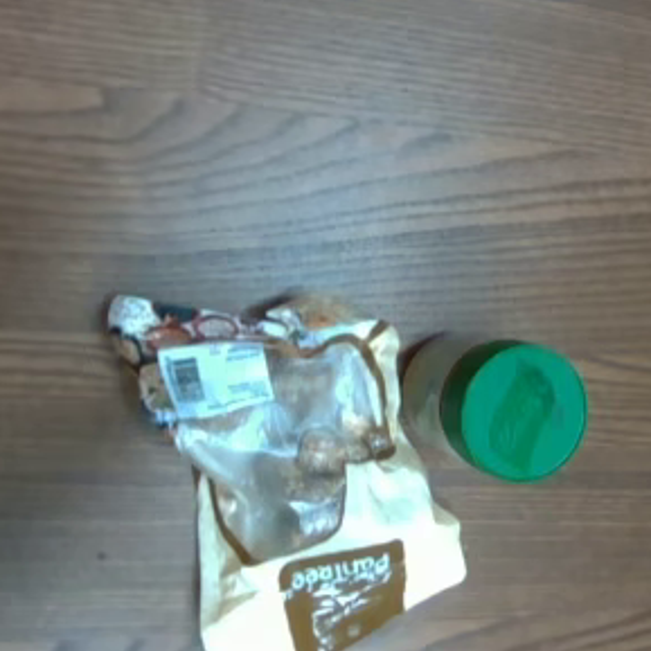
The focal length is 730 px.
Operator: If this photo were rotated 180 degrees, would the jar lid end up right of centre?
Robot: No.
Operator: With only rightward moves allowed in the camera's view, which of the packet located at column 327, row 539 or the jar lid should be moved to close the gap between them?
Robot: The packet.
